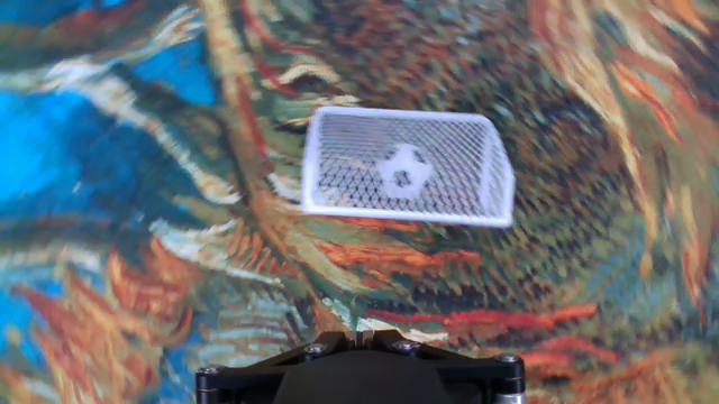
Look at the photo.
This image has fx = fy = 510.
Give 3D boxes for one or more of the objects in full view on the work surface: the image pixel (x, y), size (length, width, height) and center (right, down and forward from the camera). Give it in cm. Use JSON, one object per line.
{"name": "white mesh basket", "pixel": [446, 167], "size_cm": [11.3, 6.1, 6.5], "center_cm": [2.6, -2.4, 29.5]}

